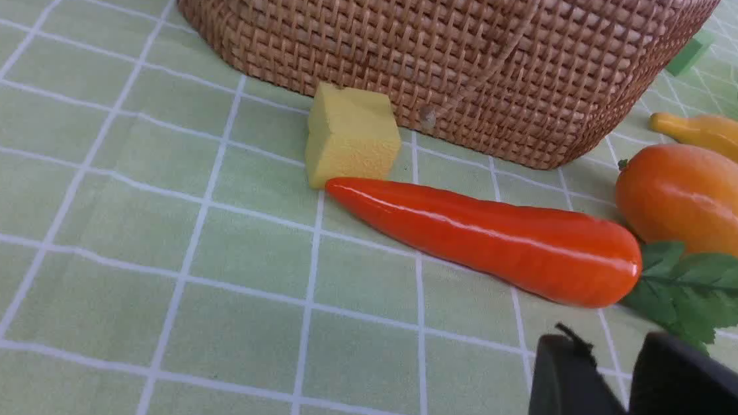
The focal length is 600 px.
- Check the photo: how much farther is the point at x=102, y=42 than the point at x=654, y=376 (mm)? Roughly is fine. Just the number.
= 192
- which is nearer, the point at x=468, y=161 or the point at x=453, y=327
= point at x=453, y=327
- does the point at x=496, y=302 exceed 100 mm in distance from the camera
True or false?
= True
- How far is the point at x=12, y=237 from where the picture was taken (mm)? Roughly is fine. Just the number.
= 204
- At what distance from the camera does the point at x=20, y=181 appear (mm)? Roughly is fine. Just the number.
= 221
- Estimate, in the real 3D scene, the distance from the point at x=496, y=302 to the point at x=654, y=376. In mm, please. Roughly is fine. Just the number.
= 167
